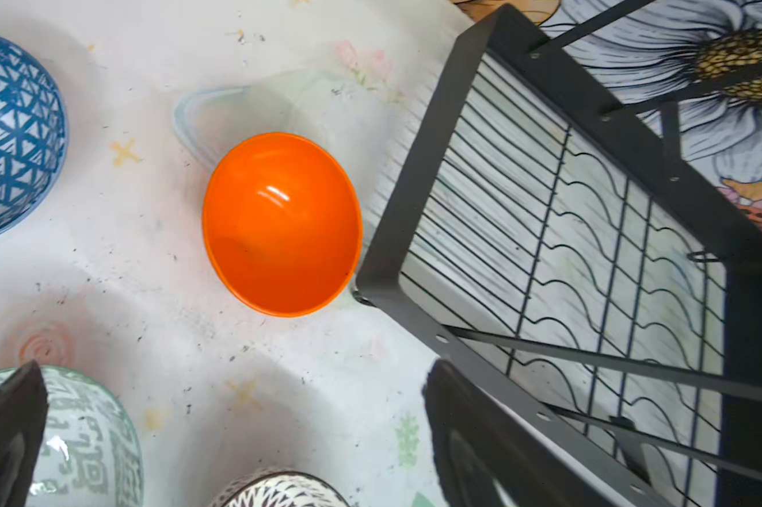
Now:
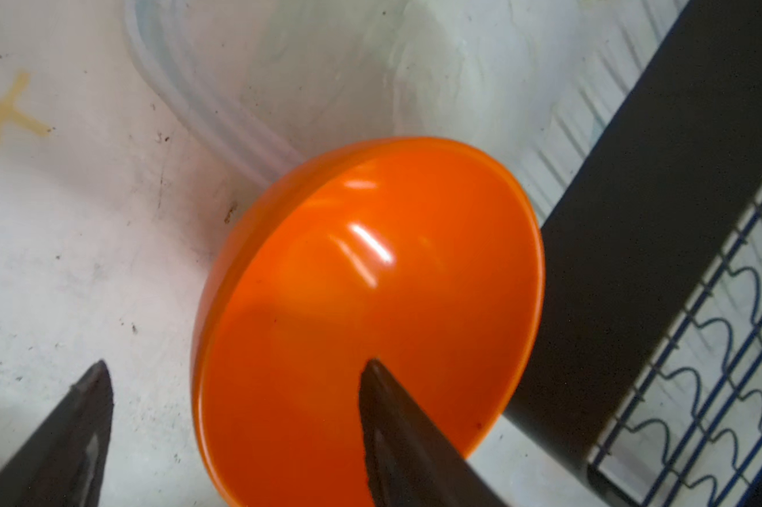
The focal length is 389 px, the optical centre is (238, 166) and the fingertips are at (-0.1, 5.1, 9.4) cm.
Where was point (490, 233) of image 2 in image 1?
[331, 184]
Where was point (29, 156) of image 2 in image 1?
[132, 170]
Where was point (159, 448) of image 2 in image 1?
[189, 336]
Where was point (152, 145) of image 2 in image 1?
[182, 167]
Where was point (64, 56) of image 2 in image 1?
[147, 132]
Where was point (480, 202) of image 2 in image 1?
[321, 170]
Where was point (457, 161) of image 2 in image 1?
[306, 148]
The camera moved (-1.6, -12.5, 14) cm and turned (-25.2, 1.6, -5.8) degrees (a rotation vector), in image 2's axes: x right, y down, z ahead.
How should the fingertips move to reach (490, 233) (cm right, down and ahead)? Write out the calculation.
In image 1: (331, 184)
Lens distortion: small
With the camera's turn undone = (331, 184) rotated by (25.2, -1.6, 5.8) degrees = (333, 15)
Parallax in y = 15 - 233 = -218 px
Pixels from centre = 15 - 166 = -151 px
Depth = (focal length · move down - pixels from centre · move ahead) / parallax = (389 · (-12.5) - (-151) · 14) / (-218) = (-4862.5 - (-2114)) / (-218) = -2748.5 / (-218) = 12.6 cm
Right of the camera ≈ 8.2 cm
Down from the camera ≈ 2.0 cm
Offset = (right, down, depth) - fingertips = (8.2, 2.0, 12.6) - (-0.1, 5.1, 9.4) = (8.3, -3.1, 3.2) cm
Would the fingertips close on that exact spot? no
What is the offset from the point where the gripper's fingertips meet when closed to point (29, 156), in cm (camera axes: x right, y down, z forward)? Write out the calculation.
In image 1: (132, 170)
Lens distortion: small
With the camera's turn undone = (132, 170) rotated by (25.2, -1.6, 5.8) degrees = (118, -26)
Parallax in y = -26 - 156 = -182 px
Pixels from centre = -26 - 166 = -192 px
Depth = (focal length · move down - pixels from centre · move ahead) / parallax = (389 · (-12.5) - (-192) · 14) / (-182) = (-4862.5 - (-2688)) / (-182) = -2174.5 / (-182) = 11.9 cm
Right of the camera = (x - centre x) · depth / focal length = (29 - 238) · 11.9 / 389 = -6.4 cm
Down from the camera = (y - centre y) · depth / focal length = (156 - 166) · 11.9 / 389 = -0.3 cm
Offset = (right, down, depth) - fingertips = (-6.4, -0.3, 11.9) - (-0.1, 5.1, 9.4) = (-6.3, -5.4, 2.5) cm
Would the fingertips close on that exact spot? no
